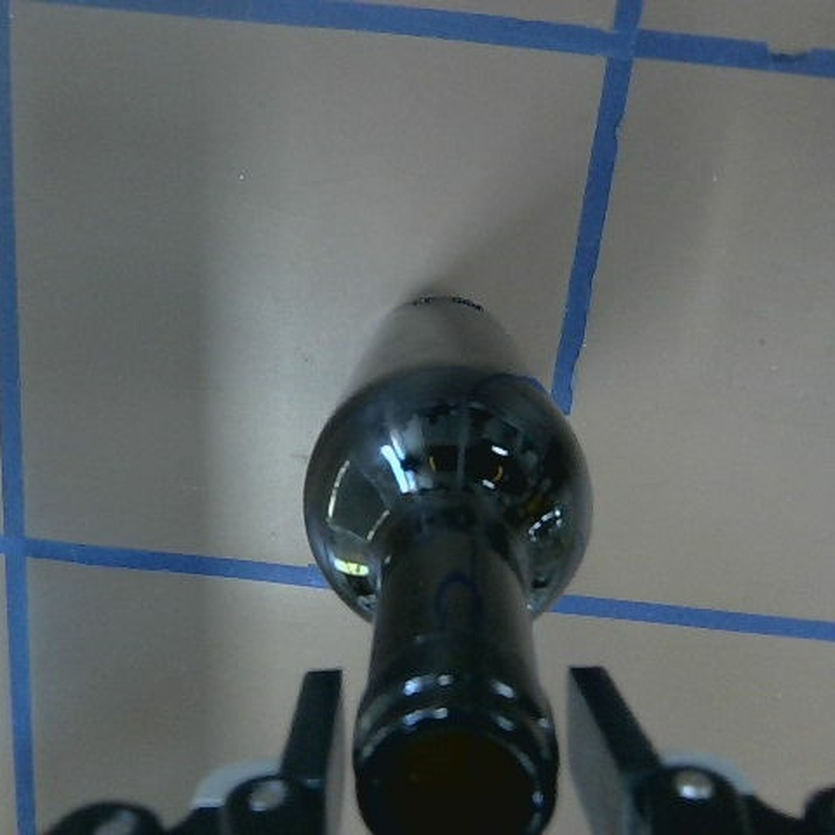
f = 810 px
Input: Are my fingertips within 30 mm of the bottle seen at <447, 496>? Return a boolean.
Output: false
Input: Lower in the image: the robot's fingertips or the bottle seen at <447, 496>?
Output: the robot's fingertips
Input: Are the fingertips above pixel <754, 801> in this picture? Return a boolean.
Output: true
